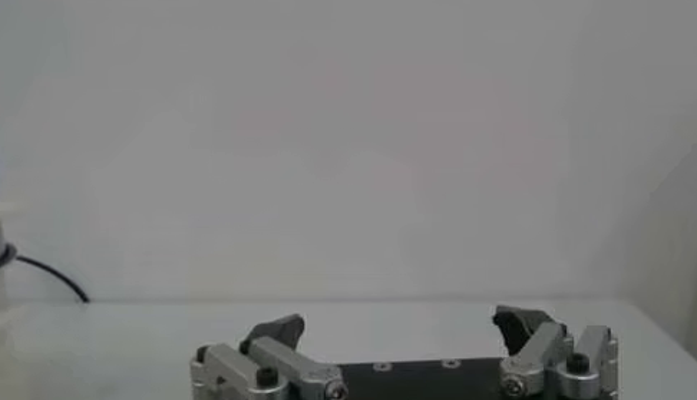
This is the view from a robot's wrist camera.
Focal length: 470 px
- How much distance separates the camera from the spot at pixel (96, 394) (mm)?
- 431 millimeters
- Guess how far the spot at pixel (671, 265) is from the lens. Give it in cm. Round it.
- 54 centimeters
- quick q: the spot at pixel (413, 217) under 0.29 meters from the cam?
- Nope
